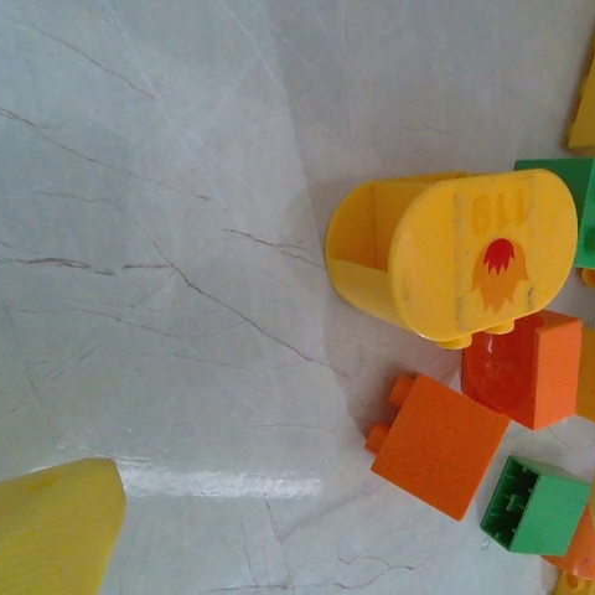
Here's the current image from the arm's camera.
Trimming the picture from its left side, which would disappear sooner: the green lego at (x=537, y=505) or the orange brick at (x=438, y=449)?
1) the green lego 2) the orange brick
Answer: 2)
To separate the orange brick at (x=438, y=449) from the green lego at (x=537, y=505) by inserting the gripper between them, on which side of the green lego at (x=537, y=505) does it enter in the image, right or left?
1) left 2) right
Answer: 1)
